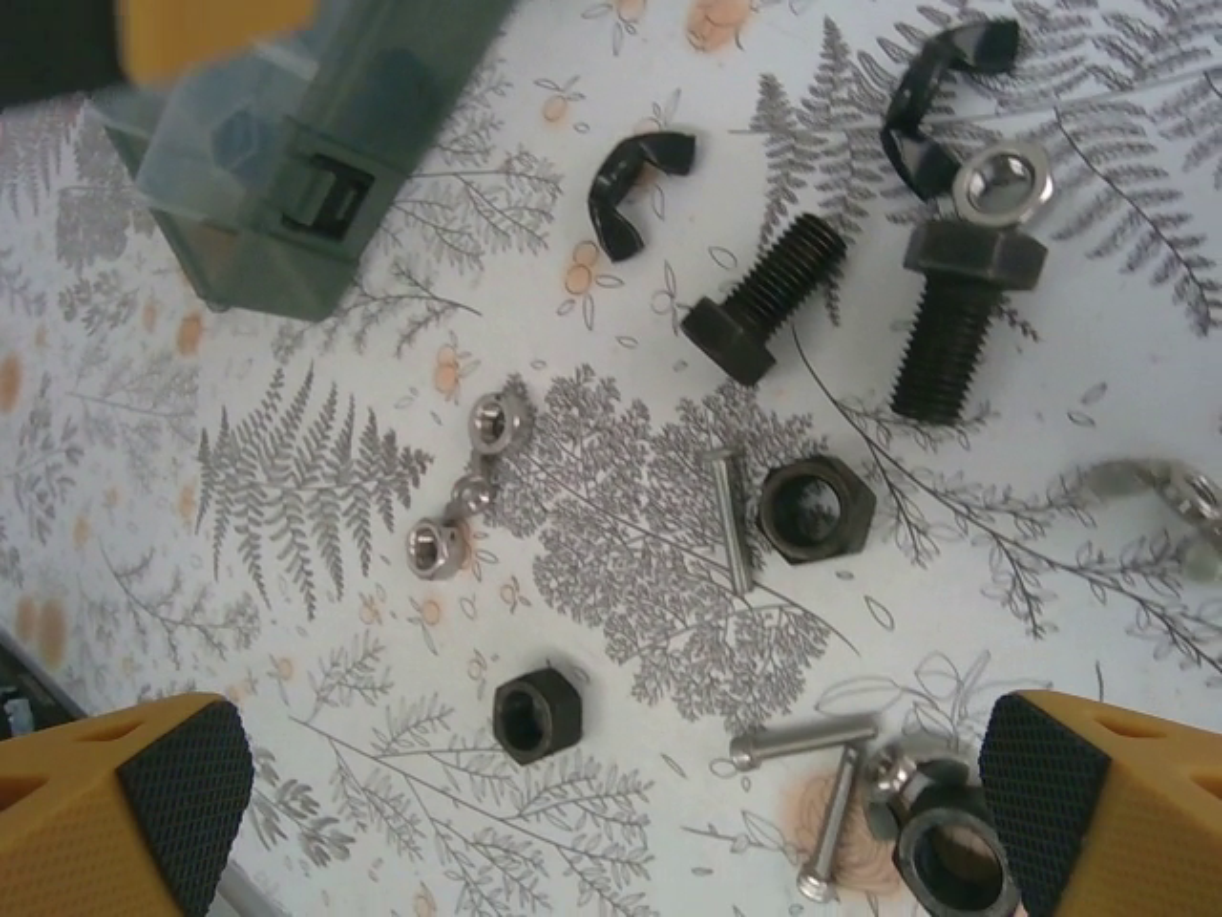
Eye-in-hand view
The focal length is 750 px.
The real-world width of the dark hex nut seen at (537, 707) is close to 0.027 m.
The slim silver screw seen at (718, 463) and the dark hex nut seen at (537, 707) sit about 0.094 m from each other.
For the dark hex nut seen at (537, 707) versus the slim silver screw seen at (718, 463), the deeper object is the dark hex nut.
